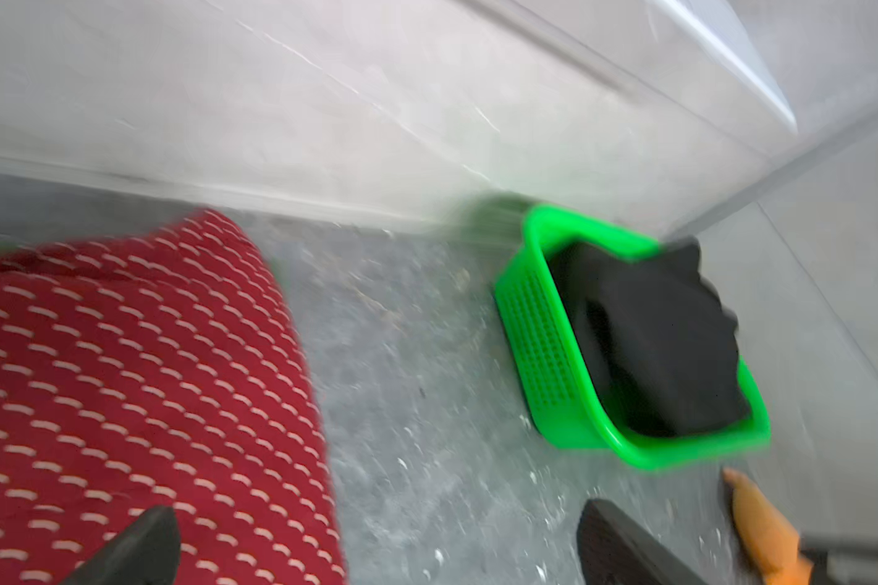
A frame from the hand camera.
the red dotted skirt at <63, 434> along-axis offset from the gripper tips: 78 mm
left or right from the fingertips to the red dotted skirt at <63, 434>: Left
